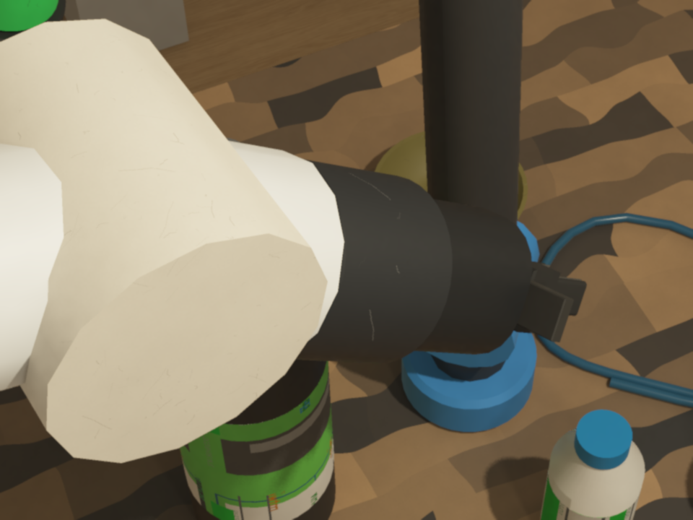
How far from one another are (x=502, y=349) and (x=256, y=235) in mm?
445

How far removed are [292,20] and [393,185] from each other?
1741 millimetres

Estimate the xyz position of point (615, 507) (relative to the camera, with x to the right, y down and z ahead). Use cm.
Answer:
(14.7, 13.5, 84.1)

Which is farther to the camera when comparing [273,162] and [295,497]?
[295,497]

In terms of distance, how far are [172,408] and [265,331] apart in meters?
0.040

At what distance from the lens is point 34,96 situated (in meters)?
0.486

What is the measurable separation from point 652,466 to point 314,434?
0.236m

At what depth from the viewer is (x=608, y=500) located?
838 millimetres

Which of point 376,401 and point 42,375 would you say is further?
point 376,401

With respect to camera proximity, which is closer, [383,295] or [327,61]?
[383,295]

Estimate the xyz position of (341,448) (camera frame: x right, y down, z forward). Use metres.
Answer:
(-0.003, 0.118, 0.956)

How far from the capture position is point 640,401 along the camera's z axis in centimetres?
97.2

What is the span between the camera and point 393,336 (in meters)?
0.571

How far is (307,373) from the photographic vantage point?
0.780 metres

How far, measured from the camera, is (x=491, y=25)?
2.316 feet

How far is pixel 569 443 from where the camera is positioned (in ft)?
2.778

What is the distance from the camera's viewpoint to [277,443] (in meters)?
0.810
